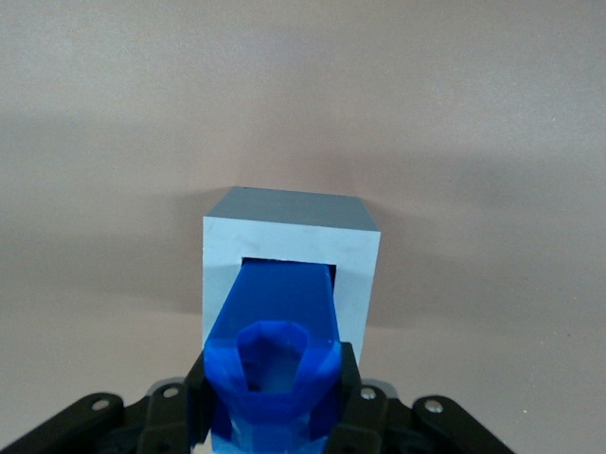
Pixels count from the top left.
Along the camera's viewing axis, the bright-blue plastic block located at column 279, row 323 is 5.3 inches out.
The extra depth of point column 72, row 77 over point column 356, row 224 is 1.6 inches.
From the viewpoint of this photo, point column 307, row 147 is 9.8 inches away.
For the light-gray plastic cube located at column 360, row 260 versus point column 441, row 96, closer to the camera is the light-gray plastic cube located at column 360, row 260.
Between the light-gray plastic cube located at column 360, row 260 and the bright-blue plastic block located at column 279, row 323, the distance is 2.7 inches.
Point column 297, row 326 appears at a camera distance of 5.3 inches.
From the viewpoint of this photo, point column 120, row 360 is 11.8 inches away.
